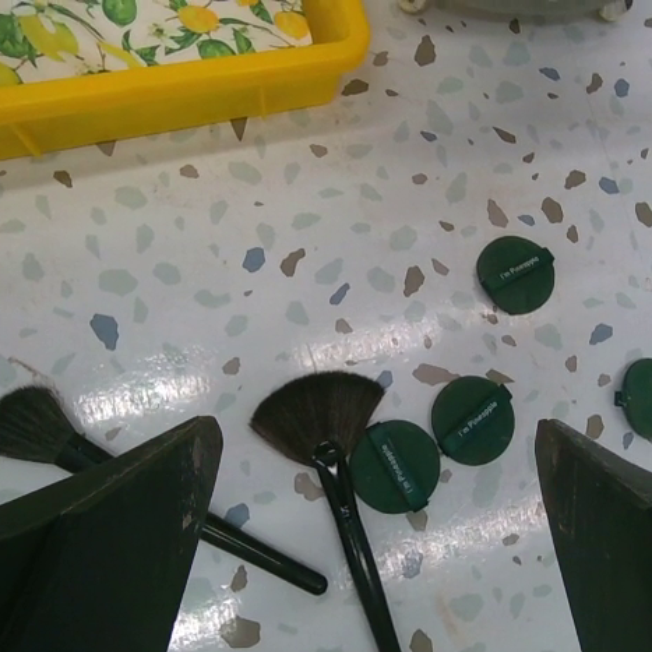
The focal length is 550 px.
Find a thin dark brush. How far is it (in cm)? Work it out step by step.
Location: (27, 426)
Edge pixels: (21, 458), (39, 386)
Size in the image = √((39 - 21)² + (458 - 386)²) = 74 px
Physical size ≈ 3.6 cm
Distance = focal length · physical size / size in the image = 550 · 3.6 / 74 = 26.8 cm
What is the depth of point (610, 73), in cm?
39.9
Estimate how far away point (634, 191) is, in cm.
38.3
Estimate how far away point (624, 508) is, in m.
0.089
